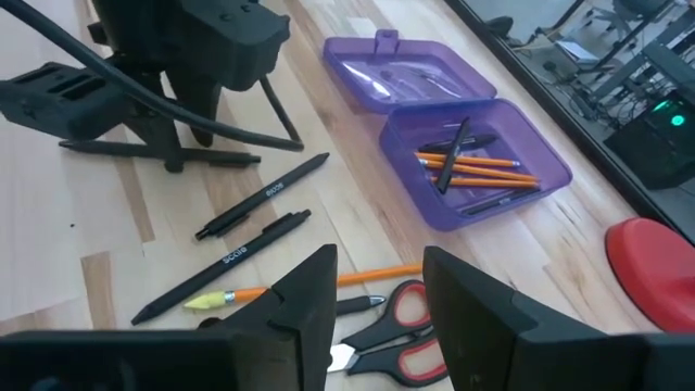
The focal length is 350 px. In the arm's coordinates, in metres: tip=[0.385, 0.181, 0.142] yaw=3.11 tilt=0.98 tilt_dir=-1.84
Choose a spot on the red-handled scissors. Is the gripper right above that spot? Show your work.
Red-handled scissors: at (396, 327)
Going straight down, the gripper lands at: (282, 350)
Offset right in the image ≈ 0.082 m
Offset up in the image ≈ 0.020 m
Image right, in the arm's axes = (cos(yaw), sin(yaw)) = (cos(3.11), sin(3.11)) = (-1.000, 0.032)
Image up, in the arm's axes = (-sin(yaw), cos(yaw)) = (-0.032, -1.000)
Move = offset right · image right + offset up · image up = 0.082 · (-1.000, 0.032) + 0.020 · (-0.032, -1.000) = (-0.083, -0.017) m
Target = tip + move = (0.385, 0.181) + (-0.083, -0.017) = (0.302, 0.164) m
Distance to move = √((-0.083)² + (-0.017)²) = 0.085 m
Lined up (within 0.02 m)? 0.085 ≥ 0.02, so no
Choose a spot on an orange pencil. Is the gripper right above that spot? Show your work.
Orange pencil: at (374, 275)
Going straight down, the gripper lands at: (282, 350)
Offset right in the image ≈ 0.067 m
Offset up in the image ≈ 0.061 m
Image right, in the arm's axes = (cos(yaw), sin(yaw)) = (cos(3.11), sin(3.11)) = (-1.000, 0.032)
Image up, in the arm's axes = (-sin(yaw), cos(yaw)) = (-0.032, -1.000)
Move = offset right · image right + offset up · image up = 0.067 · (-1.000, 0.032) + 0.061 · (-0.032, -1.000) = (-0.069, -0.059) m
Target = tip + move = (0.385, 0.181) + (-0.069, -0.059) = (0.316, 0.122) m
Distance to move = √((-0.069)² + (-0.059)²) = 0.091 m
Lined up (within 0.02 m)? 0.091 ≥ 0.02, so no
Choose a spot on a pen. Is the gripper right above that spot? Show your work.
Pen: at (223, 159)
Going straight down, the gripper lands at: (282, 350)
Offset right in the image ≈ -0.067 m
Offset up in the image ≈ 0.147 m
Image right, in the arm's axes = (cos(yaw), sin(yaw)) = (cos(3.11), sin(3.11)) = (-1.000, 0.032)
Image up, in the arm's axes = (-sin(yaw), cos(yaw)) = (-0.032, -1.000)
Move = offset right · image right + offset up · image up = -0.067 · (-1.000, 0.032) + 0.147 · (-0.032, -1.000) = (0.062, -0.149) m
Target = tip + move = (0.385, 0.181) + (0.062, -0.149) = (0.447, 0.032) m
Distance to move = √(0.062² + (-0.149)²) = 0.161 m
Lined up (within 0.02 m)? 0.161 ≥ 0.02, so no
